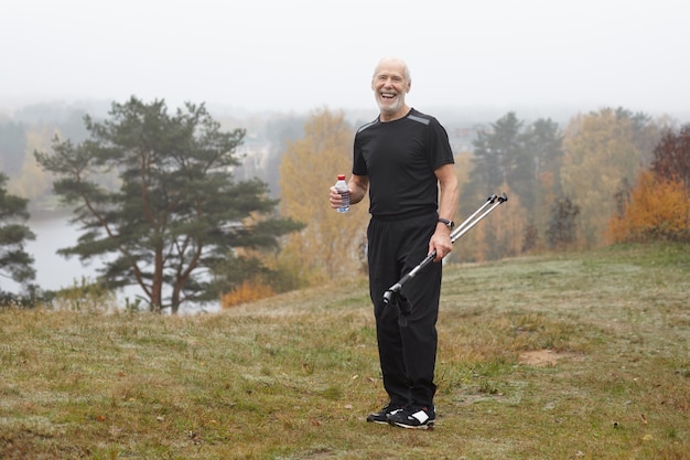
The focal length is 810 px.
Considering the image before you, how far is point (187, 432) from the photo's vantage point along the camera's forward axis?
5.07 meters

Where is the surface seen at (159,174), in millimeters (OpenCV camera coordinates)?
(-8197, -2432, 35844)

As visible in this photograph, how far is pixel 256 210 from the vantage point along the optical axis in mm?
34938

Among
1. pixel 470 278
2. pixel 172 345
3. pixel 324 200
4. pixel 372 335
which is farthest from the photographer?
pixel 324 200

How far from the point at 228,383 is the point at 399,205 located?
204cm

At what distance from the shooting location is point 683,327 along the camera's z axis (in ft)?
37.3

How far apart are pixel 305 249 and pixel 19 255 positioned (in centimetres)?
2124

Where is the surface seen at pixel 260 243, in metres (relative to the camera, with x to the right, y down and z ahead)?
(-3.64, 0.57, 35.03)

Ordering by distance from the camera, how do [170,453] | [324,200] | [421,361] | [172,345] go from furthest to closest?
[324,200] > [172,345] > [421,361] > [170,453]

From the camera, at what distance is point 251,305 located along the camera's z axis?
22.6m

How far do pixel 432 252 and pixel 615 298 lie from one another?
34.1ft

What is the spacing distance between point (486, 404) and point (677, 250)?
17314mm

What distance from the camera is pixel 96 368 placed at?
6391 mm

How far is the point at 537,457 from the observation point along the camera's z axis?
510 cm

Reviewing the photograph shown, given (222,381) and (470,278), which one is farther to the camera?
(470,278)

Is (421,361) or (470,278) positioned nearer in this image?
(421,361)

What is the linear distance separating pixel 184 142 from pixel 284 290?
11.2m

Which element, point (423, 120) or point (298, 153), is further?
point (298, 153)

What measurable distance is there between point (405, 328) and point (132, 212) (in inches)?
1241

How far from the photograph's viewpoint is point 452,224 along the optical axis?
5430 mm

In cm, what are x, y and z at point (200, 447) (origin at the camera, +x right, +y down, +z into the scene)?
(-86, 129, 483)

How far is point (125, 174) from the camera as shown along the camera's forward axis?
35.5 m

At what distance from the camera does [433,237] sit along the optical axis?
5387mm
